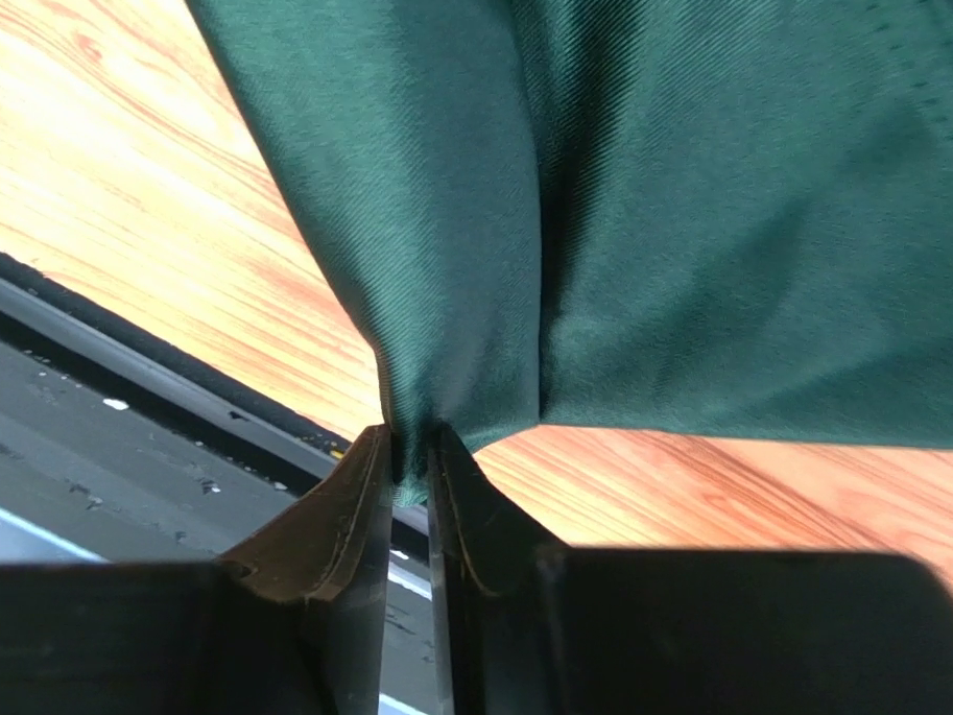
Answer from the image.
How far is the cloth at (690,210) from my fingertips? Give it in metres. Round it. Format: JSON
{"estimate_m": 0.07}
